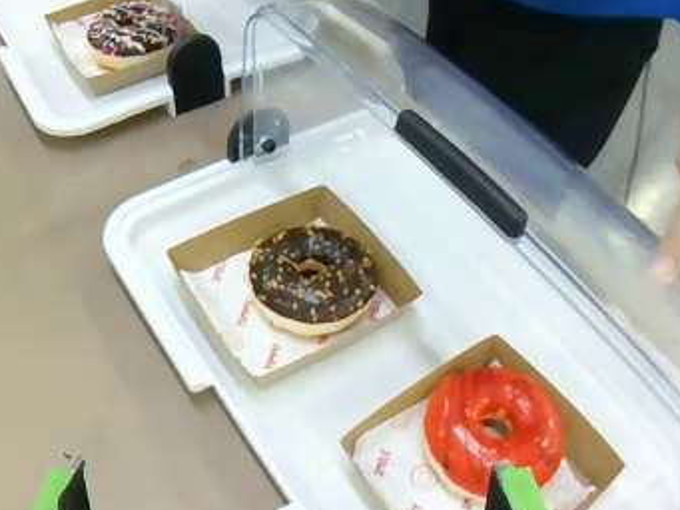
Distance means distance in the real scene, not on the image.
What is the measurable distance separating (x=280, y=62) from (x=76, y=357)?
0.866ft

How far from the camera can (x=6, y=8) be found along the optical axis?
772mm

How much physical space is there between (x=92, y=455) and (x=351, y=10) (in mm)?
353

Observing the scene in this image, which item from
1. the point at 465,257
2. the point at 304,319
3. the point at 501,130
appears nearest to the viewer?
the point at 501,130

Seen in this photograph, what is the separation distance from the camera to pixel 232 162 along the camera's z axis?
1.926 feet

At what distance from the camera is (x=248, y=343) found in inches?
19.84

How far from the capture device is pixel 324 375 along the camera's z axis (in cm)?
49.7

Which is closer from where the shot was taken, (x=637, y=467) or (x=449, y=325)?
(x=637, y=467)

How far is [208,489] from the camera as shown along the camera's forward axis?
1.444 feet

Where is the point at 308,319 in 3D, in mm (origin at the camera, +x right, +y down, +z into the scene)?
(-22, 44, 493)

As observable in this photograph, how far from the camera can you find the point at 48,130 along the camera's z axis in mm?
609

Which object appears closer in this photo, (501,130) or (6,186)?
(501,130)

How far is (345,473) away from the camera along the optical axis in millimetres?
451

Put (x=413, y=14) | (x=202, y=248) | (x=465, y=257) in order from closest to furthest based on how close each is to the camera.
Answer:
(x=202, y=248) → (x=465, y=257) → (x=413, y=14)

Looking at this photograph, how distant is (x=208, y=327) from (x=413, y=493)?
0.18m

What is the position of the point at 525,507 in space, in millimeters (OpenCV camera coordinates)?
(33, 43, 118)

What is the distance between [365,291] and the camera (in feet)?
1.68

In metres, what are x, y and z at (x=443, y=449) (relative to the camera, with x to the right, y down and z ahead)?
(0.066, 0.120, 0.434)

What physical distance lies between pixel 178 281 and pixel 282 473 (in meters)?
0.17

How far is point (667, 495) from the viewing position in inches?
17.96

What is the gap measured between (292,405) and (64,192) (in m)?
0.28

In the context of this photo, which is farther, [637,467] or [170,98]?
[170,98]

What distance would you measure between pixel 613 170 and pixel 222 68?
1684 mm
